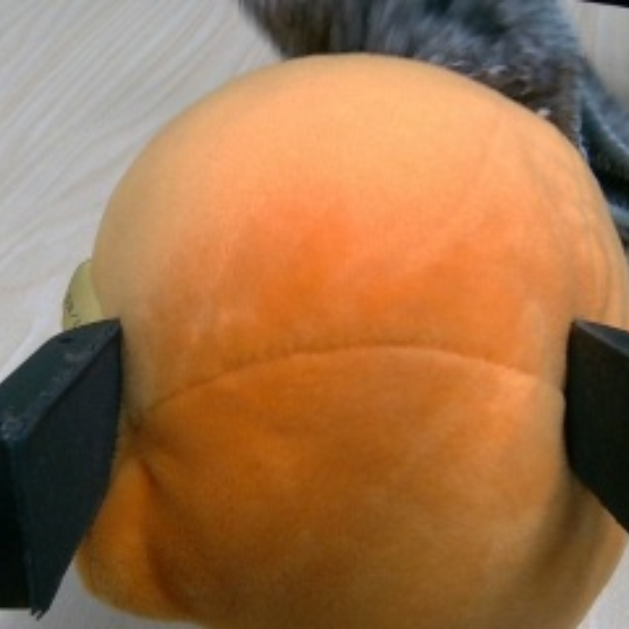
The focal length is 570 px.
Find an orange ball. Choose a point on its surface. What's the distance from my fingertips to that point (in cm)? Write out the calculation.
Where the fingertips would meet: pixel (339, 352), depth ≈ 11.4 cm
Orange ball: pixel (352, 328), depth ≈ 7.9 cm
Forward = object depth − fingertip depth = 7.9 − 11.4 = -3.5 cm
Right of the fingertips ≈ -0.1 cm
Down from the fingertips ≈ -0.6 cm
Distance = √(forward² + right² + down²) = √((-3.5)² + (-0.1)² + (-0.6)²) = 3.6 cm
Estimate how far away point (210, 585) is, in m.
0.083
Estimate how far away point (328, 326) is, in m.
0.079
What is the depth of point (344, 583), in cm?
7.9
